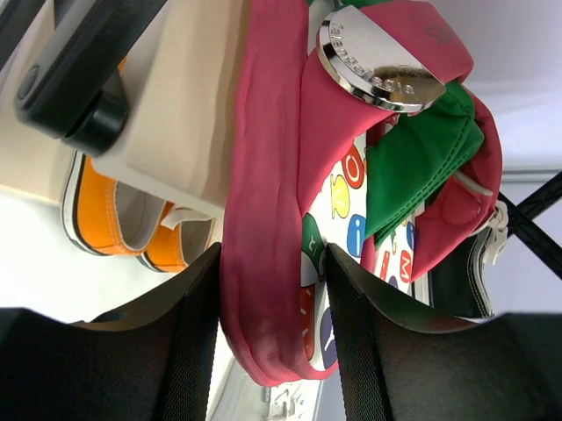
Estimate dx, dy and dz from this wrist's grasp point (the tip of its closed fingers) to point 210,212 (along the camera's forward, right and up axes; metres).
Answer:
(0.011, -0.030, 0.018)

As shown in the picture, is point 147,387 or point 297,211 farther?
point 297,211

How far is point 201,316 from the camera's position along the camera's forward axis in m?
0.103

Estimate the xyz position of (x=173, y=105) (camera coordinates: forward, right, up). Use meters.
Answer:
(0.131, -0.041, 0.041)

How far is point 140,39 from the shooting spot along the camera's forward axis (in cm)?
12.9

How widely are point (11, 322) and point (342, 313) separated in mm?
95

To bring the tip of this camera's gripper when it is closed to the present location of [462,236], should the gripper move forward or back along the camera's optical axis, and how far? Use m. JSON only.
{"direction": "forward", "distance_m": 0.093}

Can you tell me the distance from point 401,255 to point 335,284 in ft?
0.424

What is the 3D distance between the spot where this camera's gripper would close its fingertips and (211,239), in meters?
0.200

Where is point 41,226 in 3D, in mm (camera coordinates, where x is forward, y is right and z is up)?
(295, -208, -12)

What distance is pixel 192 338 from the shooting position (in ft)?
0.307

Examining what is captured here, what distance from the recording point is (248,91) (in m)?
0.136

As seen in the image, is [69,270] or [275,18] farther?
[69,270]

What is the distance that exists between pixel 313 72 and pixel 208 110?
0.150 feet

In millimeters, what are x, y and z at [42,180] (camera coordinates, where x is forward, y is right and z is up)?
(271, -190, 26)

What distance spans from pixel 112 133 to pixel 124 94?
1.5cm

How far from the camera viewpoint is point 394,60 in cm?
14.5

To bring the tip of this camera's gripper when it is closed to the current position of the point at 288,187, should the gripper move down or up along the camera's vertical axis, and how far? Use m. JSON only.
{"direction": "up", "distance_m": 0.027}

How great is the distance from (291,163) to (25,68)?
0.253m

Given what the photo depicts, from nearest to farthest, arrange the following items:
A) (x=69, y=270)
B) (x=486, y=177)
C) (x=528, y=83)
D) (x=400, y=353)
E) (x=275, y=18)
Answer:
(x=400, y=353) < (x=275, y=18) < (x=486, y=177) < (x=69, y=270) < (x=528, y=83)

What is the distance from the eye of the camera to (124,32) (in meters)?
0.100

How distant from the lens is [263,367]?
124 mm

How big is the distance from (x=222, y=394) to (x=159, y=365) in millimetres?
468

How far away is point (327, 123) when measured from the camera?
13.3 cm

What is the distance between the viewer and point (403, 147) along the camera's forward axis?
0.191 meters

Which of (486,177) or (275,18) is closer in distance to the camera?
(275,18)

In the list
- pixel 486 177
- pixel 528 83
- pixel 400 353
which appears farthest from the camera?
pixel 528 83
